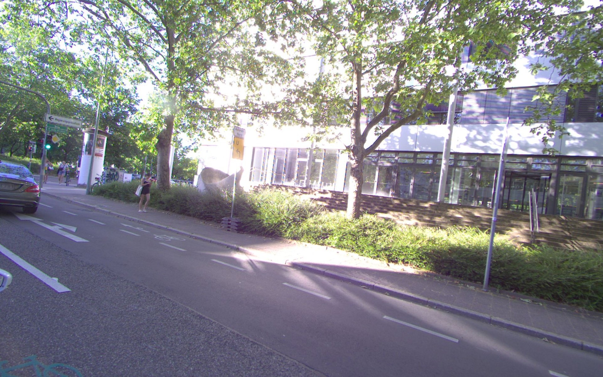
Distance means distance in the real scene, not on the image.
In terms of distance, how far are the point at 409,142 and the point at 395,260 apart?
1433cm

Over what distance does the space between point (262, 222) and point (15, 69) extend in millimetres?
38789

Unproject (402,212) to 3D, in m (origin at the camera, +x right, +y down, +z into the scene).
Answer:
(4.99, 0.74, 15.46)

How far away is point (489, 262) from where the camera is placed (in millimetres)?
6799

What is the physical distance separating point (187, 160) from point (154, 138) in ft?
126

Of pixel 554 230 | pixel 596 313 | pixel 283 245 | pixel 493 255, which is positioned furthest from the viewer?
pixel 554 230

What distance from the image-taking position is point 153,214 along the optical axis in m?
12.7

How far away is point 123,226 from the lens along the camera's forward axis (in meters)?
9.56

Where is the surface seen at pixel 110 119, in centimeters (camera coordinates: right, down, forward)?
(-2512, -975, 4046)

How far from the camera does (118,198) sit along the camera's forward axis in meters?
15.8

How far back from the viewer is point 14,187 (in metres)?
8.25

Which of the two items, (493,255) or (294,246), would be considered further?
(294,246)

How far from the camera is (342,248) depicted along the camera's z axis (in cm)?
897

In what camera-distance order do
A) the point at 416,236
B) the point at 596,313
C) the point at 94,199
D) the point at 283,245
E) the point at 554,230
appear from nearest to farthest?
the point at 596,313
the point at 416,236
the point at 283,245
the point at 554,230
the point at 94,199

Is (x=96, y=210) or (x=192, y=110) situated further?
(x=192, y=110)

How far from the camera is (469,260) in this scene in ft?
24.5

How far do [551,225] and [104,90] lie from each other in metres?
21.1

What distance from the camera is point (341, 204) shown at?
56.7 ft

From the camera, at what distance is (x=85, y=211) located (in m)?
12.2

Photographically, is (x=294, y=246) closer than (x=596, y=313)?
No

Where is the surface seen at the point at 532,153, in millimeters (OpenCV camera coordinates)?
(12723, -2334, 17157)

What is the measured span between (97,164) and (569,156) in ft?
97.0

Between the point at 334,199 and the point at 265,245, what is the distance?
9.48 m
